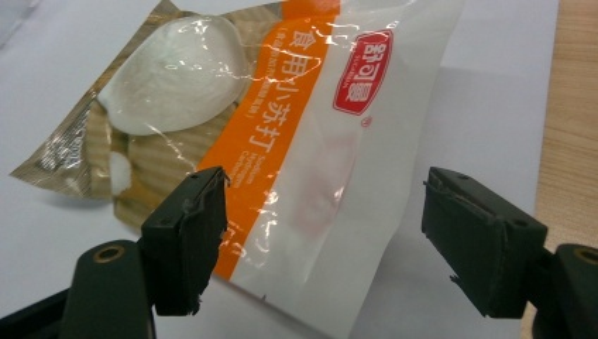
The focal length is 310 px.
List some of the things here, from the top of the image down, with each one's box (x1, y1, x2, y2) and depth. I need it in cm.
baking soda packet: [11, 0, 463, 338], 14.6 cm
white paper sheet: [0, 0, 559, 339], 15.9 cm

